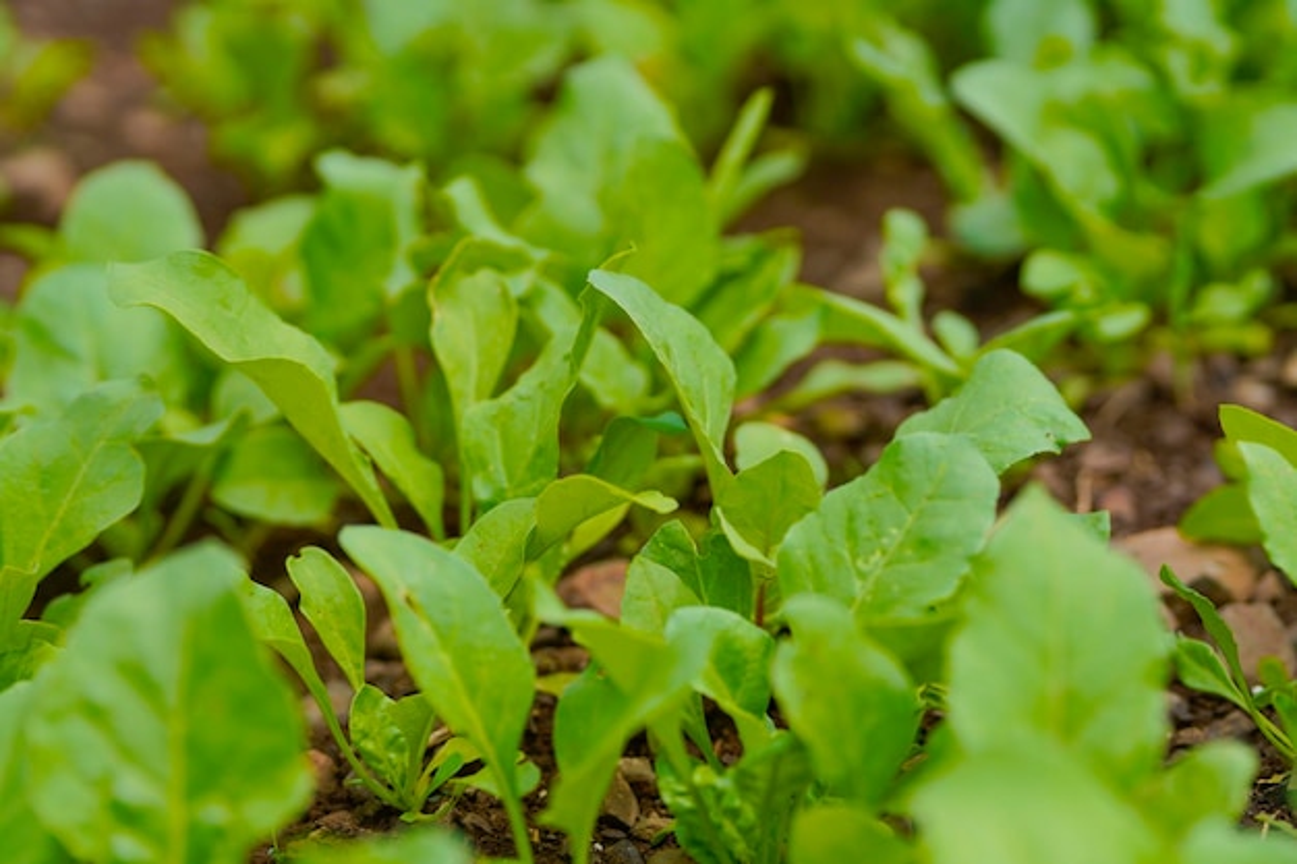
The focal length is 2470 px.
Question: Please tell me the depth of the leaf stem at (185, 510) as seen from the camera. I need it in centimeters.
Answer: ~60 cm.

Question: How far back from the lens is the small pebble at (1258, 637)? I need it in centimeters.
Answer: ~55 cm.

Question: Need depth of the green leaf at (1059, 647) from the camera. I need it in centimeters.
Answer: ~41 cm.

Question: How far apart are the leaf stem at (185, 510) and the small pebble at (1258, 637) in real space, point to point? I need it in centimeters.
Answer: ~25 cm.

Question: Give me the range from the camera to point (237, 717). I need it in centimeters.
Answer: ~42 cm.

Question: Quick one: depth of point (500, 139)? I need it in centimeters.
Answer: ~77 cm.

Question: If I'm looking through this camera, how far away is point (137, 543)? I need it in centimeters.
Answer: ~59 cm.

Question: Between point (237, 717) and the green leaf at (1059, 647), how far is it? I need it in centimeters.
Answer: ~14 cm.

